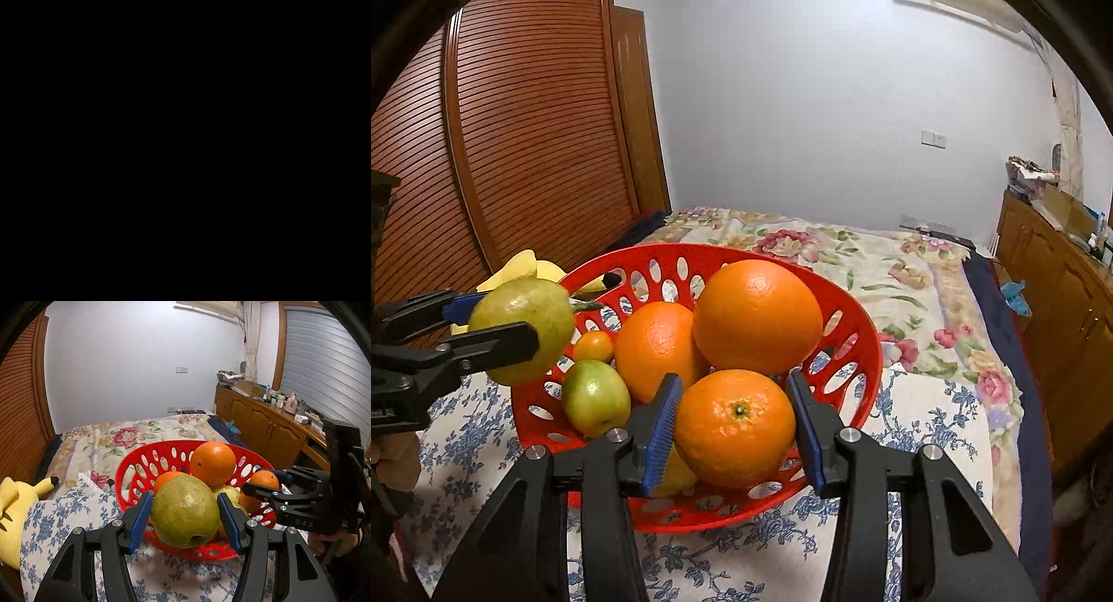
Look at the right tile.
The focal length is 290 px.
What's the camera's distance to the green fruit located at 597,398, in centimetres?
The green fruit located at 597,398 sits about 15.7 cm away.
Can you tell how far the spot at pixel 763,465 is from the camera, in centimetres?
Roughly 8.3 cm.
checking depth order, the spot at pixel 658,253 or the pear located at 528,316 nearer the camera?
The pear located at 528,316 is in front.
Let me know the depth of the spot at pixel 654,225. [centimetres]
About 116.2 cm.
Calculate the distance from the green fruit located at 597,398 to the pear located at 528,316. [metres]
It comes to 0.069 m.
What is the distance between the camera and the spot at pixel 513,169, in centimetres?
The depth is 59.9 cm.
